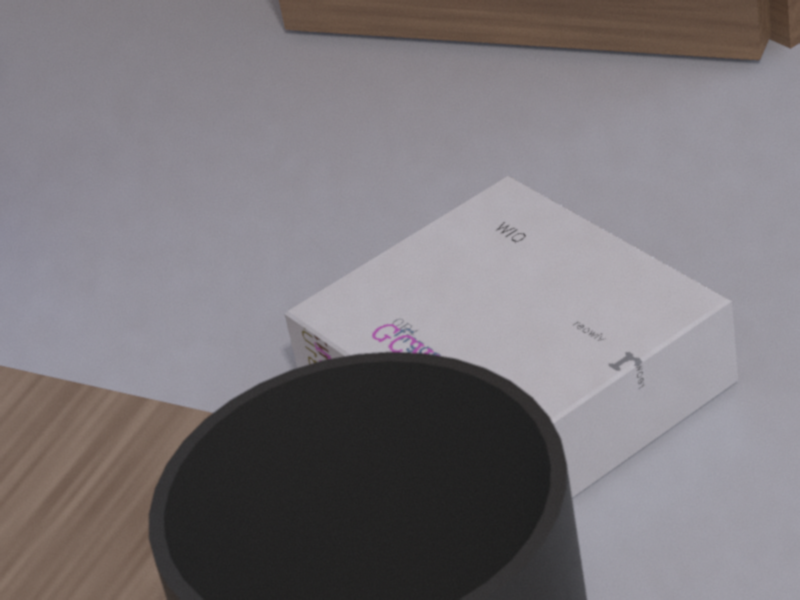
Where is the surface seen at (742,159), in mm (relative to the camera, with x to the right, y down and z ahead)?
(98, -40, 630)

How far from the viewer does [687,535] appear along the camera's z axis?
0.516 m

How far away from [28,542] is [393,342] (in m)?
0.104

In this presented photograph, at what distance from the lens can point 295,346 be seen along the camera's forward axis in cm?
56.8

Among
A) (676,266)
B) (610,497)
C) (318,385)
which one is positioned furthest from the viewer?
(676,266)

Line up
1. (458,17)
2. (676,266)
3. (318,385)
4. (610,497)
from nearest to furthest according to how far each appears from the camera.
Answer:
(318,385)
(610,497)
(676,266)
(458,17)

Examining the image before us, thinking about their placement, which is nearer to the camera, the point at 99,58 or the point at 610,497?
the point at 610,497

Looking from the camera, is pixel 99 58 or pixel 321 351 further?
pixel 99 58

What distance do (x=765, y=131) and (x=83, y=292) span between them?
0.665 ft

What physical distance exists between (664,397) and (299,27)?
0.235 m

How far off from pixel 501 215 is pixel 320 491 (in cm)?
14.2

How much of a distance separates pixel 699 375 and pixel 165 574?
186mm

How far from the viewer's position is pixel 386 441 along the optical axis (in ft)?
1.489

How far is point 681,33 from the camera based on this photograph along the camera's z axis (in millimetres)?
668

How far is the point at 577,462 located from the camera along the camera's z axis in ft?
1.725

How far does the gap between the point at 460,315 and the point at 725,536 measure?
3.44 inches

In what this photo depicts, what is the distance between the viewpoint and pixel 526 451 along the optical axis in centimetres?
43.2

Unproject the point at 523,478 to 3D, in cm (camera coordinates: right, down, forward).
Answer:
(2.5, 3.6, 43.9)

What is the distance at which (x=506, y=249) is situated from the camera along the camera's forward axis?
568 millimetres

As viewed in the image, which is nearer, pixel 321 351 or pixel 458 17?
pixel 321 351

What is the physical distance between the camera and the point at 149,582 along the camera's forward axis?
531 mm

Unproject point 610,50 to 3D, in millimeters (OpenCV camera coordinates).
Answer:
(65, -77, 681)

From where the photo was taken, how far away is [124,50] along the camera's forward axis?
28.86 inches
